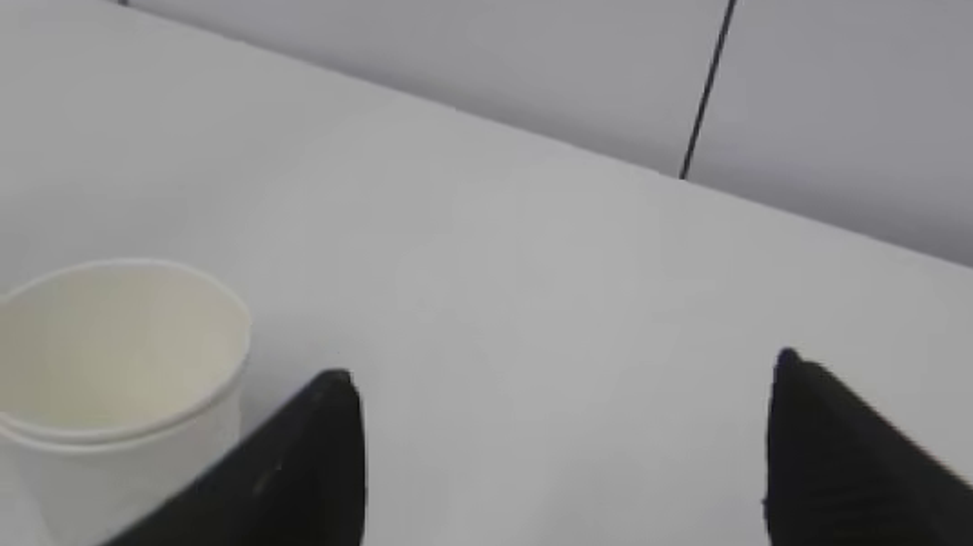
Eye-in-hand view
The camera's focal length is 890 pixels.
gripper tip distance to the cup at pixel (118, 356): 22 cm
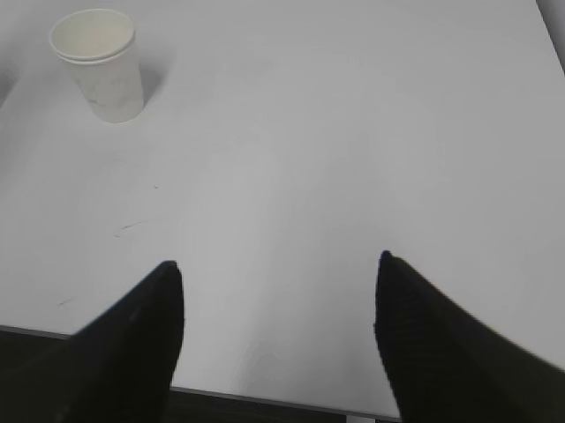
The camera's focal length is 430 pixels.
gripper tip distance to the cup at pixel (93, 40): 38 cm
